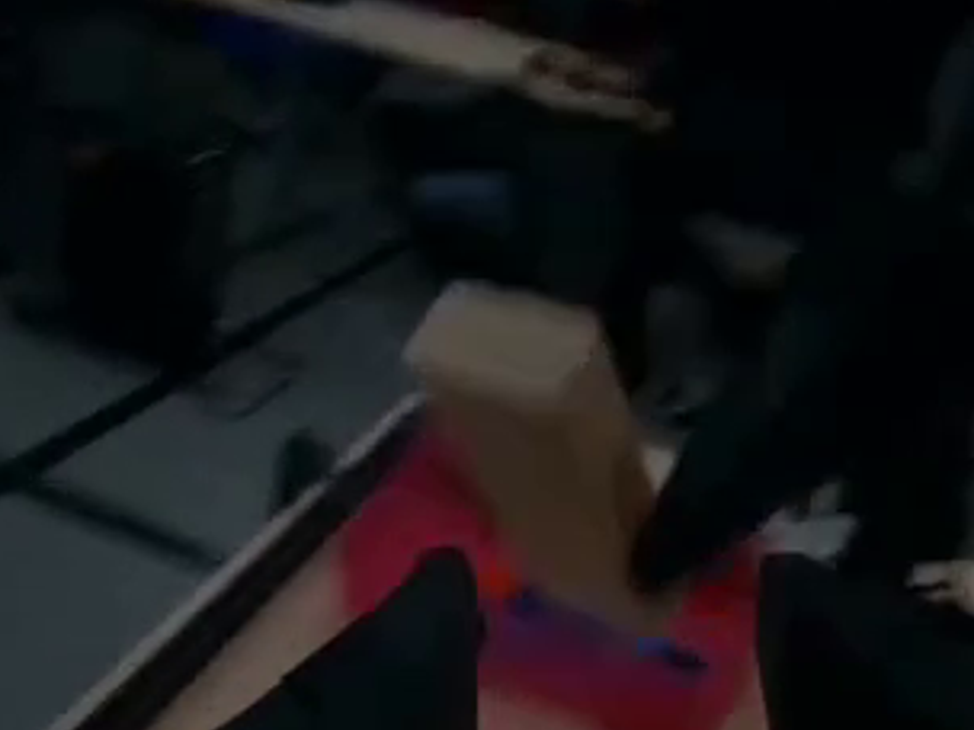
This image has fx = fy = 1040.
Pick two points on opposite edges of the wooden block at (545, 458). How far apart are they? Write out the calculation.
Real span ~ 2.7 cm
Opposite edges: (478, 489), (633, 420)
Apparent span = sqrt((633 - 478)**2 + (489 - 420)**2) = 170 px
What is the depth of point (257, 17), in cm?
276.1
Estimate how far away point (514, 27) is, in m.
3.527
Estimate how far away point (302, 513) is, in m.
0.716
